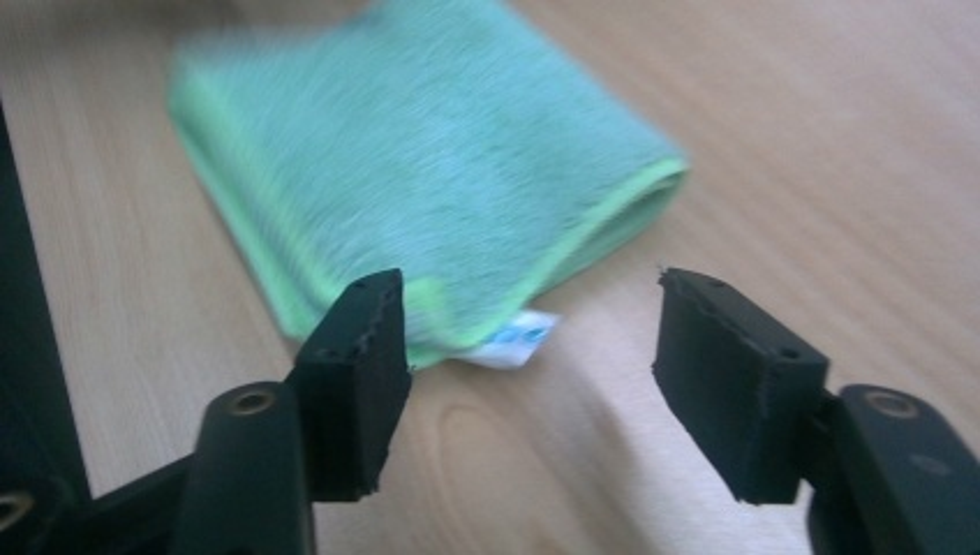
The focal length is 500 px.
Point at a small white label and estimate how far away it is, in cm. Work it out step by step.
Position in the image: (516, 341)
Endpoints: (498, 331), (520, 366)
Size in pixels = √((520 − 498)² + (366 − 331)²) = 41 px
True size ≈ 1.2 cm
Depth = focal length × true size ÷ size in pixels = 500 × 1.2 ÷ 41 = 14.6 cm
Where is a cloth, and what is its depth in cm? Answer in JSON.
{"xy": [428, 174], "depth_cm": 16.2}
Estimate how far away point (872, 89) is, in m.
0.183
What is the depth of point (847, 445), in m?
0.062
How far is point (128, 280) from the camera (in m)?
0.177
